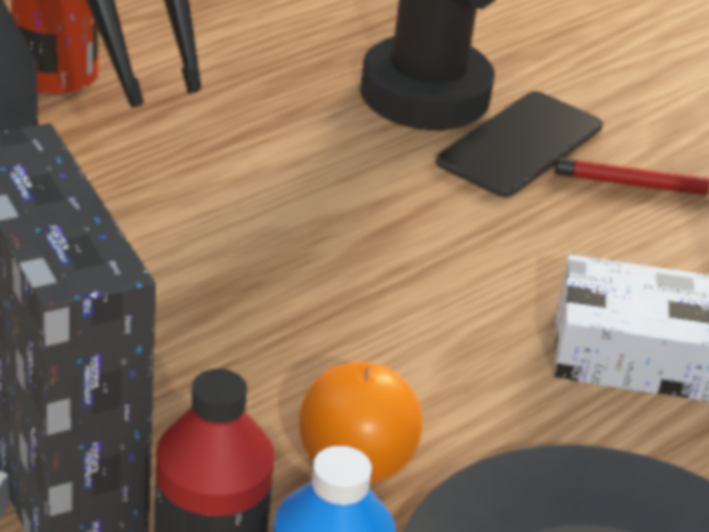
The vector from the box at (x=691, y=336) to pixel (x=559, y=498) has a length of 0.163 metres.
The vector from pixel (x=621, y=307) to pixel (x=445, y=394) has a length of 0.137 metres.
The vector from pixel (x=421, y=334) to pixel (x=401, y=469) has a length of 0.168 metres.
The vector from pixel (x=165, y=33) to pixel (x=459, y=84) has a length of 0.287 metres.
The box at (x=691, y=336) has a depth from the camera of 1.125 metres.
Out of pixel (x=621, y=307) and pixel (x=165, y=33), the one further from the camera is pixel (x=165, y=33).
